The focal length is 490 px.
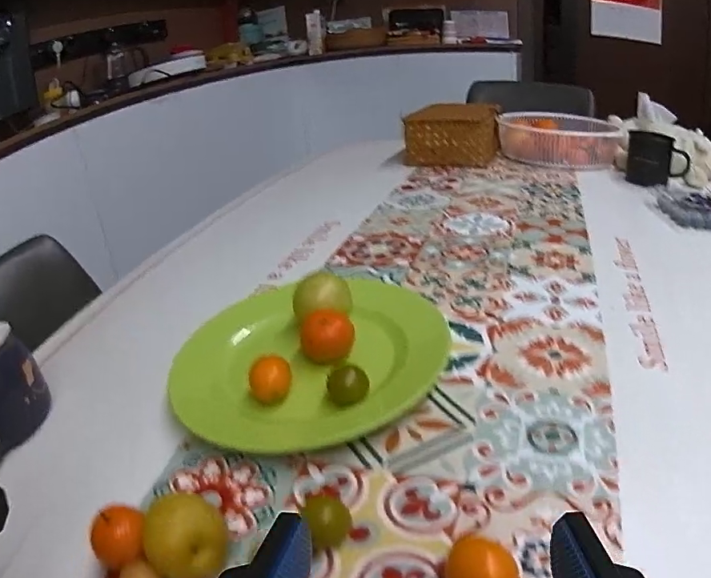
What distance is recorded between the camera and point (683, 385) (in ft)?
1.01

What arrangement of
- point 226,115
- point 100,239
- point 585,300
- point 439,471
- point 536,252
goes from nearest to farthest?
1. point 439,471
2. point 585,300
3. point 536,252
4. point 100,239
5. point 226,115

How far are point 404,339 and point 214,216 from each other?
0.55 metres

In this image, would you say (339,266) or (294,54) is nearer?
(339,266)

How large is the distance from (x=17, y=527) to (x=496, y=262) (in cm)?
51.2

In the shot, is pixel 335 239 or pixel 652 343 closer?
pixel 652 343

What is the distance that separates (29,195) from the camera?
0.94m

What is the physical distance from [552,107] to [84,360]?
49.27 inches

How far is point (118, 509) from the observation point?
23.7 cm

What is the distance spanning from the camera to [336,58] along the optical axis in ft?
6.35

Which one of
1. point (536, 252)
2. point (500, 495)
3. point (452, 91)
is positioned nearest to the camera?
point (500, 495)

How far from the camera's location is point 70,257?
61.9 cm

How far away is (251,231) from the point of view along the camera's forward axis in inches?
27.98

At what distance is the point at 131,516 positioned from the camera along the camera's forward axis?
0.23 metres

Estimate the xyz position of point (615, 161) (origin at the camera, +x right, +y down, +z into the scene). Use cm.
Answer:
(50.4, -28.0, 87.8)

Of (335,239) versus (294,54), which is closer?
(335,239)

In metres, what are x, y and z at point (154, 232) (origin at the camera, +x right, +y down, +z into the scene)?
(-0.578, -0.181, 1.342)

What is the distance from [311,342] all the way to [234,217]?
1.583 ft

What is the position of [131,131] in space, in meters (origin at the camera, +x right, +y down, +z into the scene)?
(-0.618, -0.452, 1.217)

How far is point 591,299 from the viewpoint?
1.414ft

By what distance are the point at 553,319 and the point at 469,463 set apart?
183 millimetres

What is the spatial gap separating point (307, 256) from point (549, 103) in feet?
3.25

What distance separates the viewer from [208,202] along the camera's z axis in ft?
5.09
